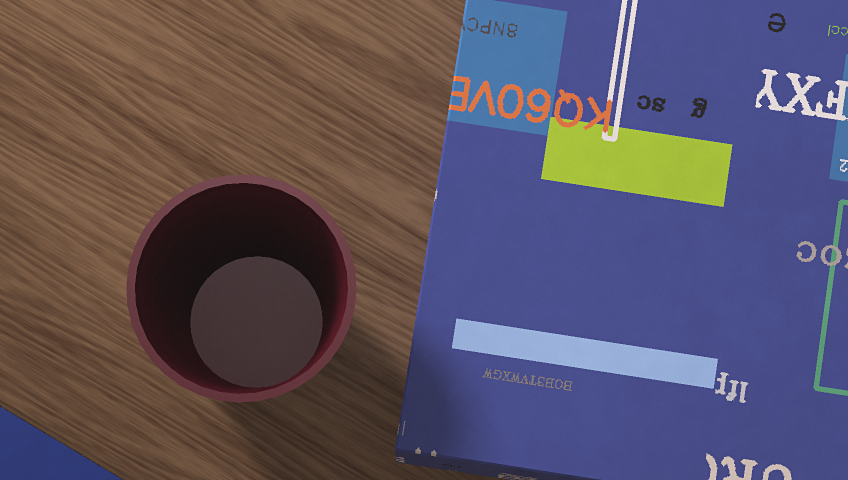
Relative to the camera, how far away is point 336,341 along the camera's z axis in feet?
3.289

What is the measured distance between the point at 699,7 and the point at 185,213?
0.670ft

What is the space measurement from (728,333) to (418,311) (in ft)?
0.368

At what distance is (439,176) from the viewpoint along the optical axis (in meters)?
1.053

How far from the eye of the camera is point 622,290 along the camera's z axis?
1.046 metres

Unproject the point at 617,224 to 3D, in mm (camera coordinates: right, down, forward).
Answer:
(70, -6, 1049)

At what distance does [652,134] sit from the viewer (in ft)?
3.460

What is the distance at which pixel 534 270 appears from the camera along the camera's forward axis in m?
1.047

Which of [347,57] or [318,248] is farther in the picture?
[347,57]

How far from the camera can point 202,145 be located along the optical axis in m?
1.109

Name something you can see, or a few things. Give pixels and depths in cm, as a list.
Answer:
- cup (241, 288): 109.7 cm

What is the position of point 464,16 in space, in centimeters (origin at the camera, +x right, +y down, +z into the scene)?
(1.5, -8.2, 106.2)

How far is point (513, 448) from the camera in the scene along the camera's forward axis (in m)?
1.037

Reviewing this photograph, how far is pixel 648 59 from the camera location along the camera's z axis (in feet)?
3.475

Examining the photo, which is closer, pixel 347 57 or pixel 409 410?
pixel 409 410

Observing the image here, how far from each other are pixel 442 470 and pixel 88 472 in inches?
38.44

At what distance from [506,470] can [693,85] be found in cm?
15.6
